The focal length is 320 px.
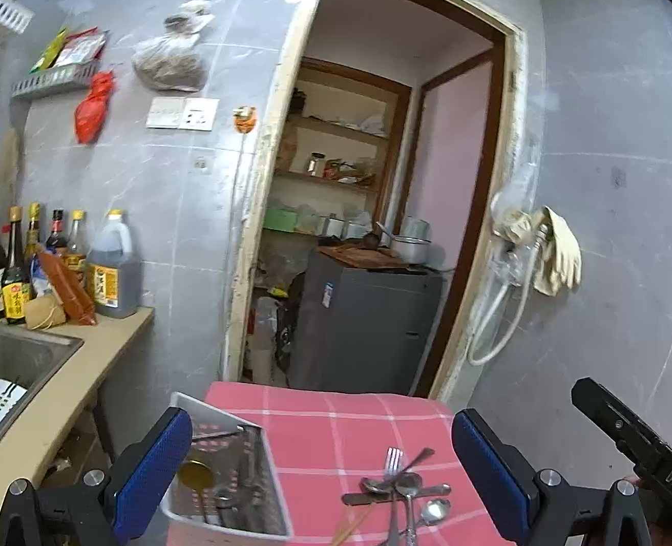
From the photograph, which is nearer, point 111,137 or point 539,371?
point 111,137

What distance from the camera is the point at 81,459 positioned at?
20.01 inches

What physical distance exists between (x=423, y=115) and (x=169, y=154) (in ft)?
5.500

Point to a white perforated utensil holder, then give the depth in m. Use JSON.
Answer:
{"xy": [228, 543], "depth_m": 0.122}

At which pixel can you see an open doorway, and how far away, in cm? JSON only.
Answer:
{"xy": [379, 194], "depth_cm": 206.8}

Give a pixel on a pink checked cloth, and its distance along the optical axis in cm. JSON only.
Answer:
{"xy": [343, 425], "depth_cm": 43.6}

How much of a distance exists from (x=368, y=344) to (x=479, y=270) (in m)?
0.586

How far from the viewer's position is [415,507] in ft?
1.012

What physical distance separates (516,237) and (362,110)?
1.634 meters

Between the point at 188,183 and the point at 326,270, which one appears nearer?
the point at 188,183

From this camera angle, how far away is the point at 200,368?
781 millimetres

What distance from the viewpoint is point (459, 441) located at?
0.097 metres

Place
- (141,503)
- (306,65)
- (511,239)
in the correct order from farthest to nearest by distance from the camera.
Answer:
(306,65) > (511,239) > (141,503)

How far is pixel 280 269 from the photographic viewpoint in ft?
6.710

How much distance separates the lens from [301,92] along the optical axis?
183.3 cm

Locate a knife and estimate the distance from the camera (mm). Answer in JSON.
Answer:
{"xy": [357, 500], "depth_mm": 311}

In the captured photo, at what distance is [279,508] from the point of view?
6.32 inches

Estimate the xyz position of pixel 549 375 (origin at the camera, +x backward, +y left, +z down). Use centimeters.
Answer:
(-70.7, -61.0, 26.1)

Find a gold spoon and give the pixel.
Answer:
(195, 475)

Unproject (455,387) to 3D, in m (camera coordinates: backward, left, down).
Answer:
(-0.994, -0.421, 0.388)

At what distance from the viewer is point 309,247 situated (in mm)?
2085

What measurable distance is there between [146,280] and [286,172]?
1.417 m
